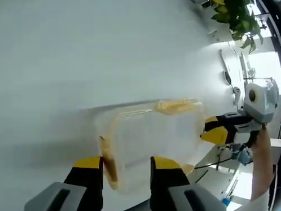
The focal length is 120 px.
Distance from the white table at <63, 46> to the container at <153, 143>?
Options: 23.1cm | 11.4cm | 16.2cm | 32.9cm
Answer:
23.1cm
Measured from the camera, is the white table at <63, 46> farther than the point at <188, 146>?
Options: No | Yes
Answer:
No
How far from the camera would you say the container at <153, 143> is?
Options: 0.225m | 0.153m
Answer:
0.225m
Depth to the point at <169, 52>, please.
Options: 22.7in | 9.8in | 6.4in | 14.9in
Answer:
9.8in
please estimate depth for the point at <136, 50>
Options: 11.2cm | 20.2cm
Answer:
20.2cm
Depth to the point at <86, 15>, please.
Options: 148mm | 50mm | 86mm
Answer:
148mm
